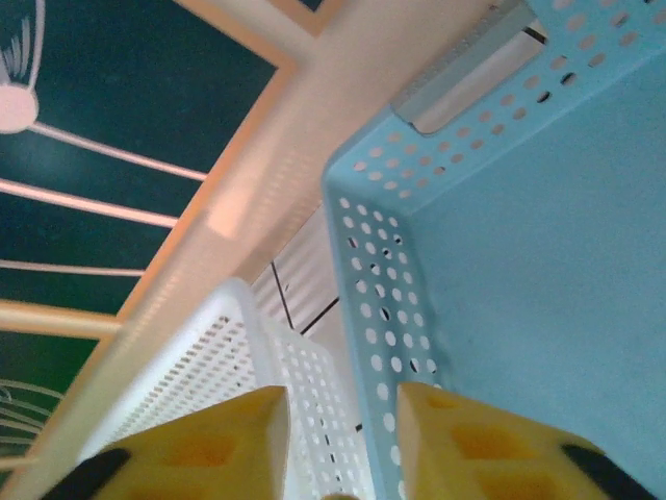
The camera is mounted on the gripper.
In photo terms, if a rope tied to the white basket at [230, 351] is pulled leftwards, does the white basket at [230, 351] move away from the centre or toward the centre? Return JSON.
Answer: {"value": "away from the centre"}
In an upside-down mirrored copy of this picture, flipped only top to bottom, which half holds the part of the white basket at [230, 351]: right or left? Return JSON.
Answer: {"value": "left"}
